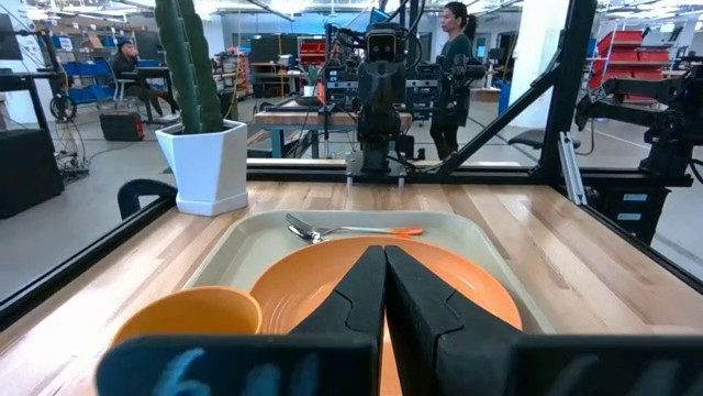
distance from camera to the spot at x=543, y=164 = 28.7 inches.
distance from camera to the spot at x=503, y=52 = 184.5 inches.
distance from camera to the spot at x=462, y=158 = 28.7 inches.
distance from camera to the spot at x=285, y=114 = 68.0 inches.
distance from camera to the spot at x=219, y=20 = 179.1 inches.
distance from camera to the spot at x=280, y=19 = 182.3 inches.
